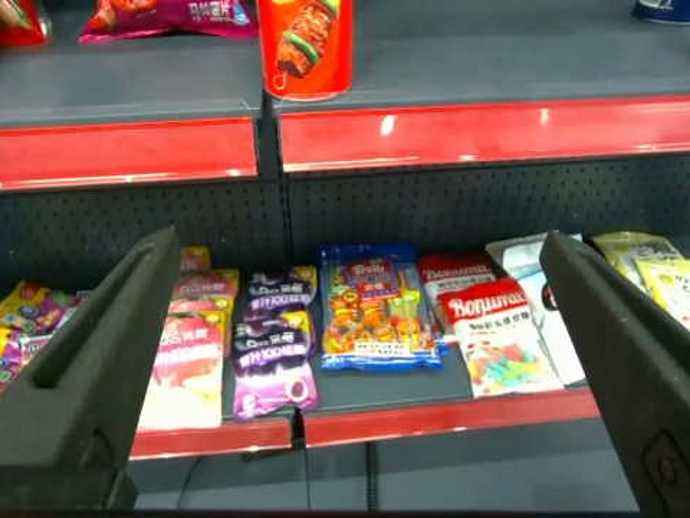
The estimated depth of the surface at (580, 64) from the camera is 38.3 centimetres.
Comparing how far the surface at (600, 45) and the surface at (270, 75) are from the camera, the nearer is the surface at (270, 75).
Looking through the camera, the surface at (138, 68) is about 37.8 centimetres away.
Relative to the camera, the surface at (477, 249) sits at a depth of 82.5 centimetres.
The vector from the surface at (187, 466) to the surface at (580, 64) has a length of 93.5 centimetres.
